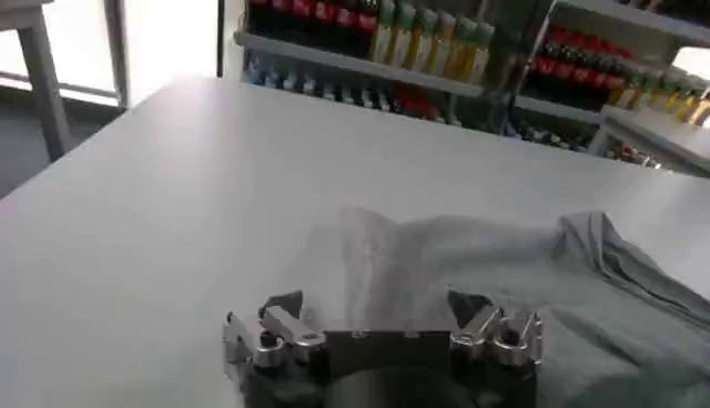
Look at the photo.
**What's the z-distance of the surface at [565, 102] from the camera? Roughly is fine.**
1.4 m.

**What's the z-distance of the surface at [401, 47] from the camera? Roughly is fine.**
1.3 m.

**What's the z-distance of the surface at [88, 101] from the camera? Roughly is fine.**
1.9 m.

